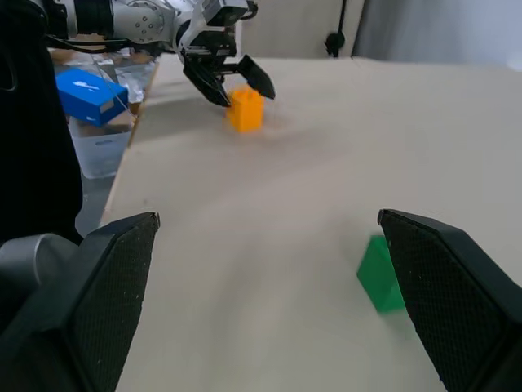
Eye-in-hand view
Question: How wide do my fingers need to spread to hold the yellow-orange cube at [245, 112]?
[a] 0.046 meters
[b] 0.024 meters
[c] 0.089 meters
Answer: a

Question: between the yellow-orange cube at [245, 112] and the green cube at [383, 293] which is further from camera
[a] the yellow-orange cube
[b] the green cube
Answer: a

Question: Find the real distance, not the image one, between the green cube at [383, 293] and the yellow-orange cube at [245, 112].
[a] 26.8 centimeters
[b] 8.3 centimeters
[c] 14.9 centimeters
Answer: a

